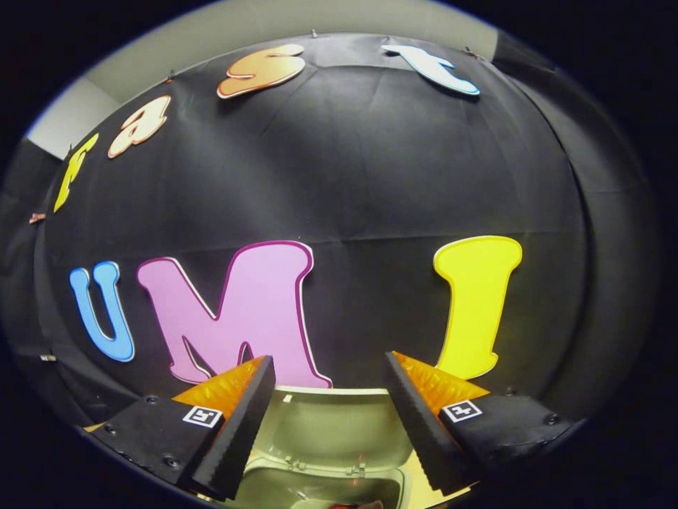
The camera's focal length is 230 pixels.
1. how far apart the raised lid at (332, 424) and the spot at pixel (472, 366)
28.8 centimetres
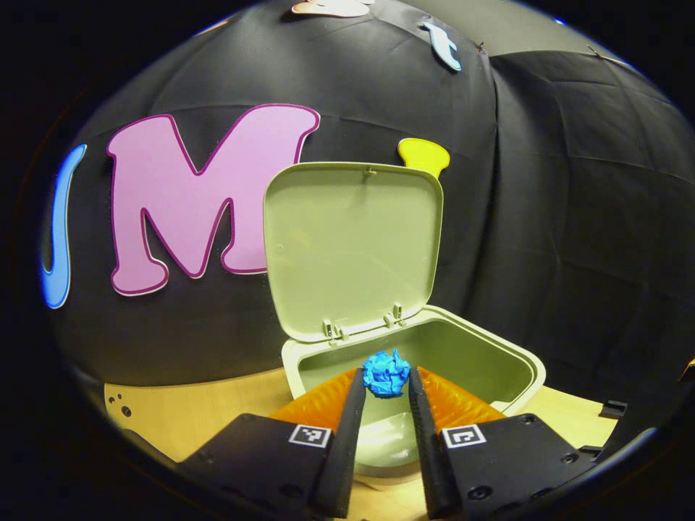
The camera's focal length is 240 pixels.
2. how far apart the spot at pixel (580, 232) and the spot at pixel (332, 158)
71.2 centimetres
